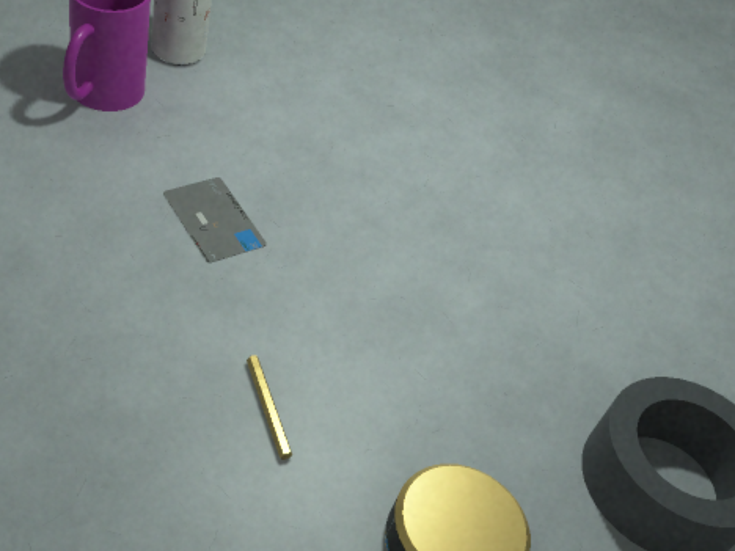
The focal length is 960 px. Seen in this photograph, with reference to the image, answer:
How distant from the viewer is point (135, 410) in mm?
639

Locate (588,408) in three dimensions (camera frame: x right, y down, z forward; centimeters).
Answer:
(16.0, 9.7, 72.9)

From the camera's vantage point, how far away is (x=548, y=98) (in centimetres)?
98.9

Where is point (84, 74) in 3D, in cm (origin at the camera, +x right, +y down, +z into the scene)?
(-24.6, -17.5, 80.9)

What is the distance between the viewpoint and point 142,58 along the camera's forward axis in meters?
0.819

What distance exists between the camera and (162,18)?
0.862m

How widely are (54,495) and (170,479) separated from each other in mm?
74

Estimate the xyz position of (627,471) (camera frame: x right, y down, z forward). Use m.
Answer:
(0.164, 0.125, 0.638)

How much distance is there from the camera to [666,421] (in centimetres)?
70.9

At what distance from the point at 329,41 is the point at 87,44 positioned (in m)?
0.279

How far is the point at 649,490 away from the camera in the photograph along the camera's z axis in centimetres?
63.3

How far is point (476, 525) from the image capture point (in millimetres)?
602

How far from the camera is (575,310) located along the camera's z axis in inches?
31.30

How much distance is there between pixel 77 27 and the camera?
0.779m
